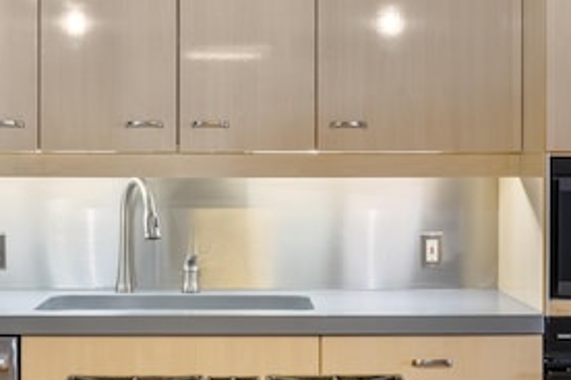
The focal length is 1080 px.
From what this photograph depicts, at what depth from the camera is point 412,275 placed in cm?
359

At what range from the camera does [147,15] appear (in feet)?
10.4

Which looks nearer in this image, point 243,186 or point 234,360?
point 234,360

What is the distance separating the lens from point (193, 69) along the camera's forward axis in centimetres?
316

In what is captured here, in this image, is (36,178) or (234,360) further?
(36,178)

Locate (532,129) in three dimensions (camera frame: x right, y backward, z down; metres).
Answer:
(0.71, -3.10, -0.18)

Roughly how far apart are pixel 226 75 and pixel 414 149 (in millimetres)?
597

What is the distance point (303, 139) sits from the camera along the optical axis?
3.18 m

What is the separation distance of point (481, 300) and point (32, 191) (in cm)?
149

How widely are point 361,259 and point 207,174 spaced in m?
0.68

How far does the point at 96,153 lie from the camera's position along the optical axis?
10.4 feet

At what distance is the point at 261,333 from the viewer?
2.94m

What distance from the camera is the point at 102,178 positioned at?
346 cm

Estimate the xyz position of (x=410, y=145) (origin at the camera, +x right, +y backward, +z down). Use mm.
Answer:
(369, -3191, -132)

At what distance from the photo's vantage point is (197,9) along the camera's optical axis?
316 cm

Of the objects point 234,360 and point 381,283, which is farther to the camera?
point 381,283

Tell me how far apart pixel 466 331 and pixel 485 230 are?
703 millimetres

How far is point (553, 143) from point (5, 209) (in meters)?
1.76

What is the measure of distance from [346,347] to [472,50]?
954 millimetres

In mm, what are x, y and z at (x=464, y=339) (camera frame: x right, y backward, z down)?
(486, -2957, 408)

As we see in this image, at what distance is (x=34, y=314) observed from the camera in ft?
9.58
